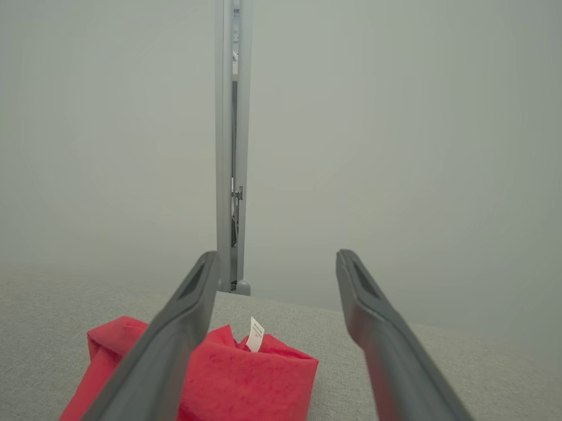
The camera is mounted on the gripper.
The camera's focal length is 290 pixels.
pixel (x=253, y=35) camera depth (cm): 63.6
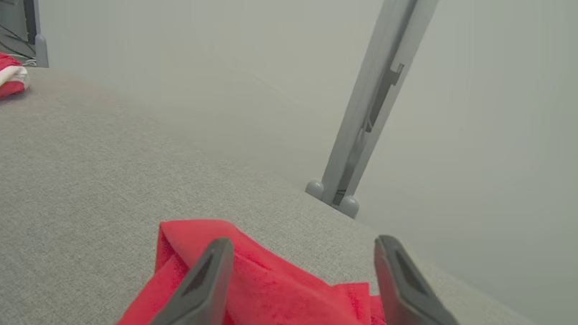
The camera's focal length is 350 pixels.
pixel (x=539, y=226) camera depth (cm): 53.6
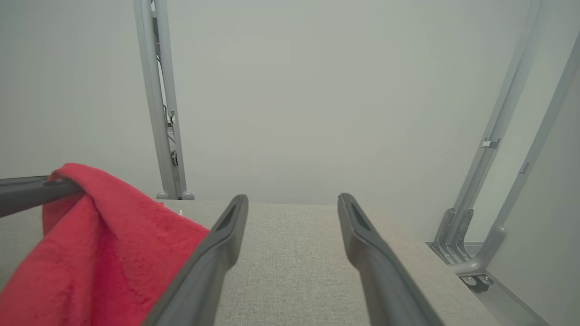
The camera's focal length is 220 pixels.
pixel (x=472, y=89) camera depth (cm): 64.2
